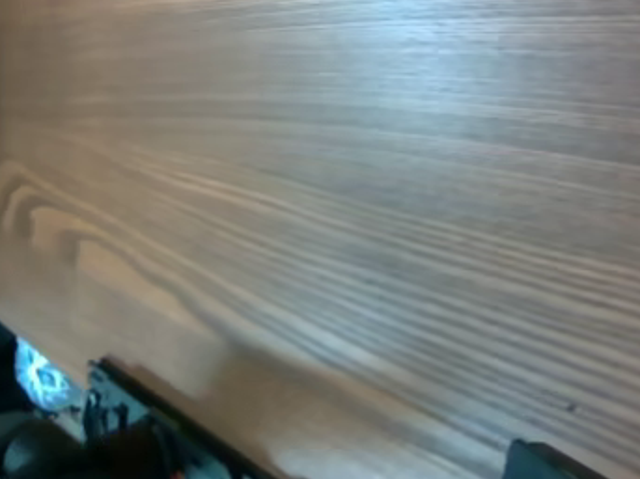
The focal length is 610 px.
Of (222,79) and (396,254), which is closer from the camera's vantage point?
(396,254)

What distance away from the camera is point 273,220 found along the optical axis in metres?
0.446

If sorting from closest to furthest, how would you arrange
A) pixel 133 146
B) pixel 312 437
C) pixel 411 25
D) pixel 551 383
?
pixel 551 383 → pixel 411 25 → pixel 312 437 → pixel 133 146

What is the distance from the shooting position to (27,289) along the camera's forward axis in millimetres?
762

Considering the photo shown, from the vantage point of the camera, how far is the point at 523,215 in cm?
32.6

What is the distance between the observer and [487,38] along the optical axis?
0.330 metres

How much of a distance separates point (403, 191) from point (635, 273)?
0.426 feet

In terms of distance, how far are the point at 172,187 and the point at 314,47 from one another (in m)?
0.193

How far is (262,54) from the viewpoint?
1.437 feet

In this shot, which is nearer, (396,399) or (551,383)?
(551,383)

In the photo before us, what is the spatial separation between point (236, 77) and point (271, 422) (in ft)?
0.877

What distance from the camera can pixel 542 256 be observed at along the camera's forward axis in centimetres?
32.2

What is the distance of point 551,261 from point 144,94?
384 millimetres

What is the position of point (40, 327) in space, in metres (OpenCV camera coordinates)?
(-0.362, 0.113, 0.745)

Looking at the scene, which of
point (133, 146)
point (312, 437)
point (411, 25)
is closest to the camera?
point (411, 25)

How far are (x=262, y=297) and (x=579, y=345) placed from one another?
0.745ft

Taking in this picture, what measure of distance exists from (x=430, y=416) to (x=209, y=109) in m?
0.284

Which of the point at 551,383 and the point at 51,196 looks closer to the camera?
the point at 551,383

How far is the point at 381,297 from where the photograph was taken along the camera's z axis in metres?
0.389

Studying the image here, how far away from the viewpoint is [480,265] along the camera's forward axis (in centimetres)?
34.4

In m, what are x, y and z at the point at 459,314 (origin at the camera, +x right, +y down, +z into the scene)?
(0.078, 0.043, 0.355)

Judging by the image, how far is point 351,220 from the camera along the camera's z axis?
399mm

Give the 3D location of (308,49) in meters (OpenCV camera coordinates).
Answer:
(-0.009, -0.128, 0.410)
